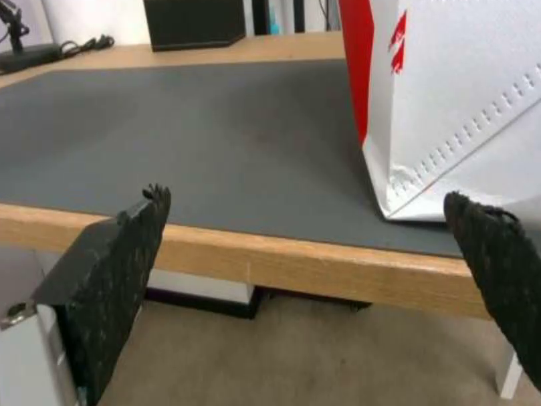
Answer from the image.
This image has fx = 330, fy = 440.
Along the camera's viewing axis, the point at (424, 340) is 1.063 metres out.
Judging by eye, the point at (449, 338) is 1.058 metres from the camera.
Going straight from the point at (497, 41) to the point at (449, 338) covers 1.081 metres.
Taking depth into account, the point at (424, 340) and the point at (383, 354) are 0.149 metres apart.
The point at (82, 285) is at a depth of 0.077 metres.
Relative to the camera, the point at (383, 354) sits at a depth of 1.042 metres.
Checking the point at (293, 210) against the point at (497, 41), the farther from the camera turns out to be the point at (293, 210).
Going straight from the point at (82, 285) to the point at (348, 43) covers 0.206 metres.
